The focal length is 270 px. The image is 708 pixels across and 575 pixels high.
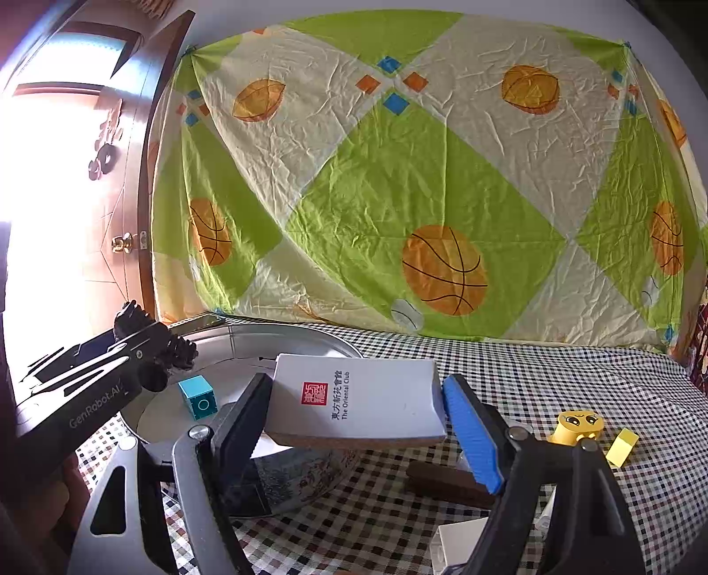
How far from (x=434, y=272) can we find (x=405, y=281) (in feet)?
0.177

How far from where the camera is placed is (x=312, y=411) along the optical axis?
0.345 feet

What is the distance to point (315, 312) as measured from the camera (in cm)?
56.2

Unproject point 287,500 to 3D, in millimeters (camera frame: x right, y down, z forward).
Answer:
(-50, 139, 152)

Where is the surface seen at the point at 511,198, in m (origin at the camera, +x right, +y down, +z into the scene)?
(0.262, -0.181, 0.383)

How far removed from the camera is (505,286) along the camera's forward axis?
429 millimetres

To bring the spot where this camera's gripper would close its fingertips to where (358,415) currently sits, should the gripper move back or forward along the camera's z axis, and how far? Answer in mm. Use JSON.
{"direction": "back", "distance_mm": 26}

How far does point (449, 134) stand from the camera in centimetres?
38.2

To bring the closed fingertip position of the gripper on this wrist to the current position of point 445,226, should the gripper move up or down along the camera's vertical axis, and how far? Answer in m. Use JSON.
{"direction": "up", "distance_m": 0.168}

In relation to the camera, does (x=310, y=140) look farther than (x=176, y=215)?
No

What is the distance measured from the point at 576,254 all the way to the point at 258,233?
63.4cm

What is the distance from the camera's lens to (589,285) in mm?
374

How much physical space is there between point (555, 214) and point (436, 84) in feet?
1.039

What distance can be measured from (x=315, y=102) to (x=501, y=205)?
39.8 centimetres

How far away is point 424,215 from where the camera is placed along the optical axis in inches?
16.98

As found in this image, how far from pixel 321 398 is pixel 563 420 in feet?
0.818

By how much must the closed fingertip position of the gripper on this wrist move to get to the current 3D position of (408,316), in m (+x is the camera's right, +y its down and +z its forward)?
(0.095, -0.015, 0.380)

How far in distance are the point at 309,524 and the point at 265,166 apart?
572 mm

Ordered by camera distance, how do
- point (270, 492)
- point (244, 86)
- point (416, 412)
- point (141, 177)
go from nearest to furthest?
point (416, 412) < point (270, 492) < point (244, 86) < point (141, 177)

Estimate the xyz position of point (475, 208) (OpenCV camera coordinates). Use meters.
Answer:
(0.198, -0.161, 0.406)

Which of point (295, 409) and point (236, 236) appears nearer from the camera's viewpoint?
point (295, 409)

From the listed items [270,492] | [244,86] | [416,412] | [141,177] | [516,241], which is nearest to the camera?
[416,412]

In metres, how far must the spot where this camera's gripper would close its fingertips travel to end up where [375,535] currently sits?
0.123

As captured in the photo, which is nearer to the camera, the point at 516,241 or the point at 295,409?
the point at 295,409

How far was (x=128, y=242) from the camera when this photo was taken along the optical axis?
1.942 ft

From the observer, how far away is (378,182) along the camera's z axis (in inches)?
17.11

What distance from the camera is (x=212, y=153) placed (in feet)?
1.671
